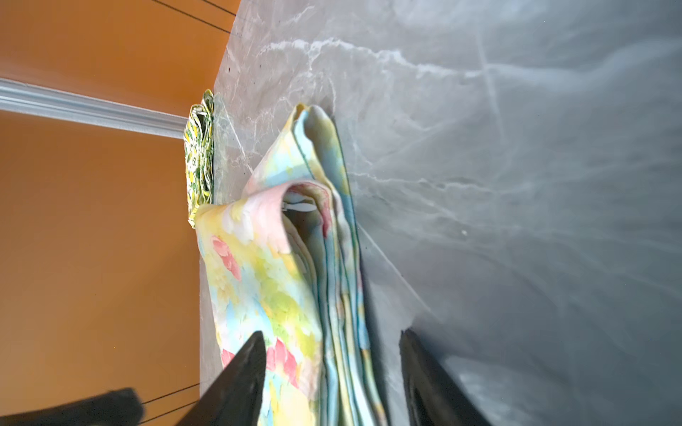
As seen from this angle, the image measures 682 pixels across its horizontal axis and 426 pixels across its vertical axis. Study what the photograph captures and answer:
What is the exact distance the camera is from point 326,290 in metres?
0.12

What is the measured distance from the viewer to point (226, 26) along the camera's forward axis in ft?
1.34

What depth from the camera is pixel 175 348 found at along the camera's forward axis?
0.56 meters

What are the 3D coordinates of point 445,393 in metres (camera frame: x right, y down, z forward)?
(0.028, 0.045, 0.066)

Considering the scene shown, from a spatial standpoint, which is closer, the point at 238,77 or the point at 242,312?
the point at 242,312

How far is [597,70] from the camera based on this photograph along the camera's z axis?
0.194ft

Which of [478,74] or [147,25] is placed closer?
[478,74]

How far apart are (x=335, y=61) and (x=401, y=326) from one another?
140 millimetres

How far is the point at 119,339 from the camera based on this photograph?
19.94 inches

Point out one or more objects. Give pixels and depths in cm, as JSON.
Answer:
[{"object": "lemon-print skirt", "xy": [199, 159], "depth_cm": 45.9}]

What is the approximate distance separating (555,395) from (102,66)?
0.73 m

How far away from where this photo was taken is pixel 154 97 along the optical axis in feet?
1.82

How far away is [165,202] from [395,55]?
27.14 inches

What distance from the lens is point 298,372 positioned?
0.13 metres

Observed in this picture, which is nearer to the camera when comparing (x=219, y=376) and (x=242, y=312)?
(x=219, y=376)

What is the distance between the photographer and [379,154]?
115 mm

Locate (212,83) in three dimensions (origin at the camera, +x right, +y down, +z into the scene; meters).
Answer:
(-0.295, -0.276, 0.533)

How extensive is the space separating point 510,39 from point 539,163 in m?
0.04
